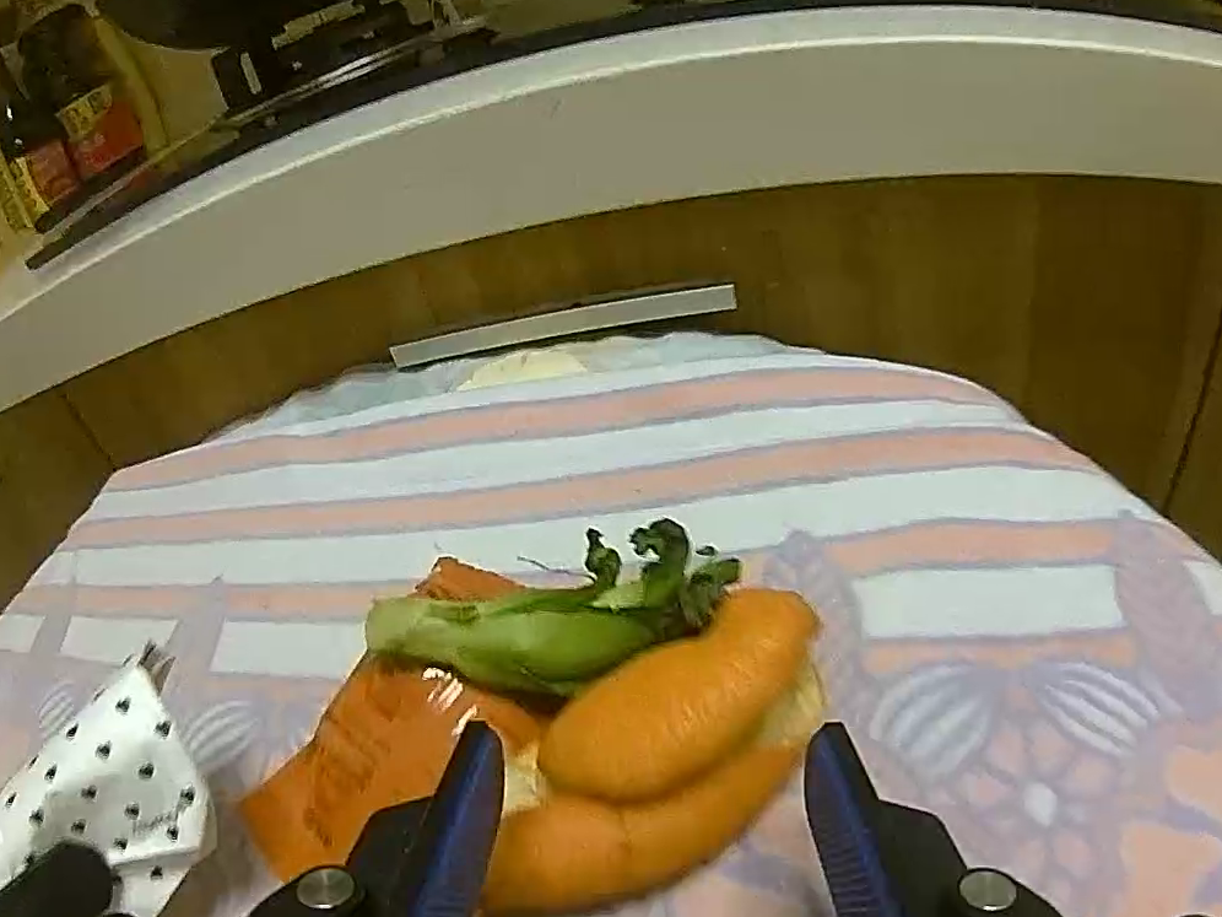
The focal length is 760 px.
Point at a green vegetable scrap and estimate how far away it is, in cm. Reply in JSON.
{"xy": [541, 626], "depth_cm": 16.7}
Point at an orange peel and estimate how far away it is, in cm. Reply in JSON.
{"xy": [664, 749], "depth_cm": 13.6}
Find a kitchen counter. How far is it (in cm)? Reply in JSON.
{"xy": [787, 98], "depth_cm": 20.8}
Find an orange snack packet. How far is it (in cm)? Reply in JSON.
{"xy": [369, 761], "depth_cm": 17.0}
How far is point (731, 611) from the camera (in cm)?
15.2
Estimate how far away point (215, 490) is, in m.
0.273
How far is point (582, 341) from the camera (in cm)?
28.9
